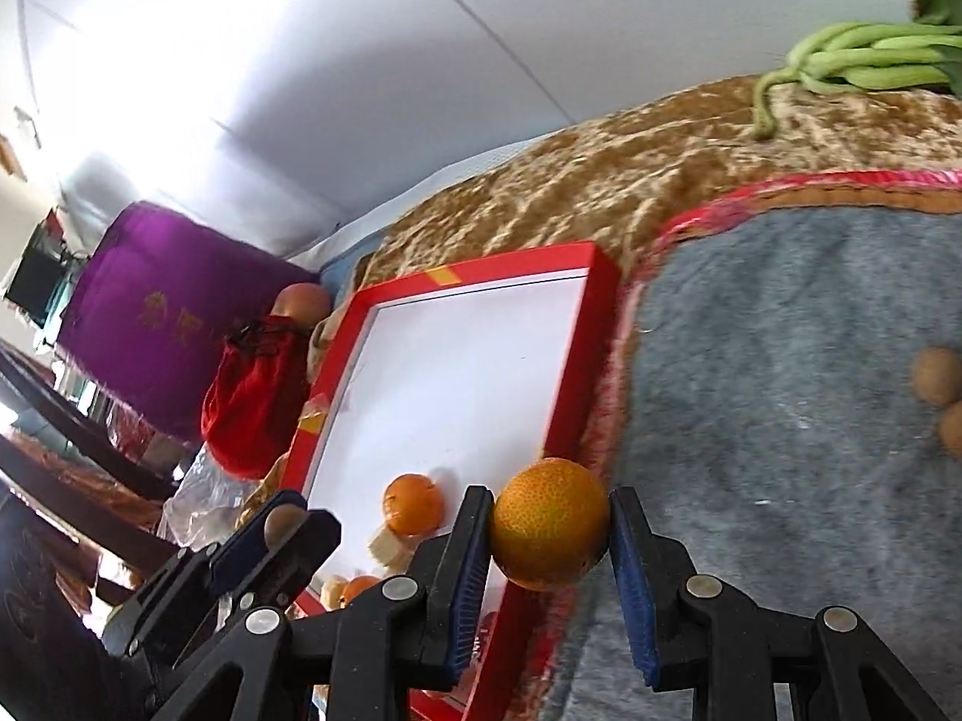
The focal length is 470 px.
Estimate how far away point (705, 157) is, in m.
0.224
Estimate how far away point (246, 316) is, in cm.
49.1
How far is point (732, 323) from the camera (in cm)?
19.2
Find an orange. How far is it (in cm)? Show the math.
Location: (549, 527)
Edge pixels: (490, 523), (609, 523)
Size in pixels = 609 - 490 = 119 px
Physical size ~ 2.7 cm
Depth = focal length * physical size / size in pixels = 470 * 2.7 / 119 = 10.7 cm
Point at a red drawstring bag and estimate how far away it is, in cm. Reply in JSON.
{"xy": [255, 397], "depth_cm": 37.5}
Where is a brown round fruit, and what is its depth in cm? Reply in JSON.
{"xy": [940, 374], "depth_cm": 12.0}
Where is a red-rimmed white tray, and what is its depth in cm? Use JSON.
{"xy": [457, 374], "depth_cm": 29.8}
